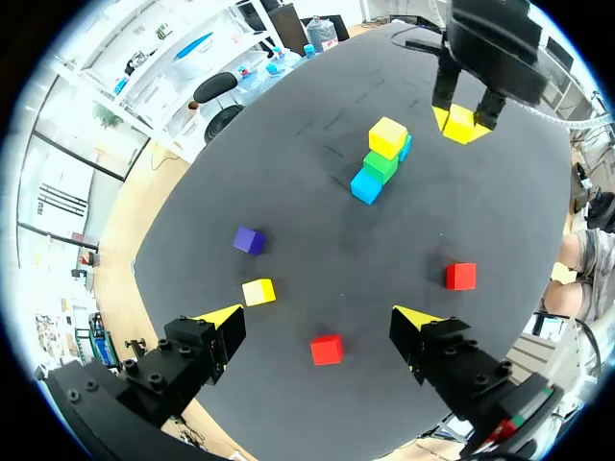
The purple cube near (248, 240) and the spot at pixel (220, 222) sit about 0.095 m from each other.
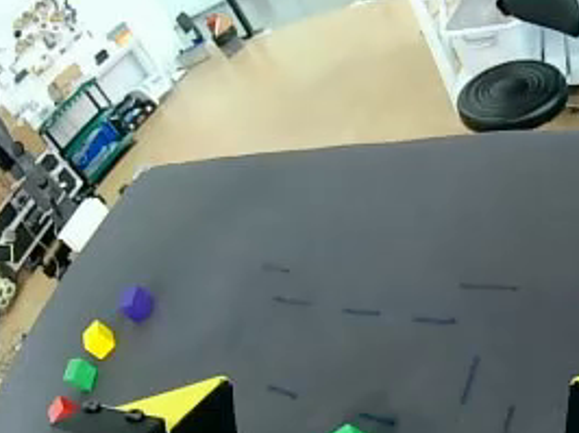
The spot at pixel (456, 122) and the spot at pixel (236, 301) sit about 1.522 m from each other.
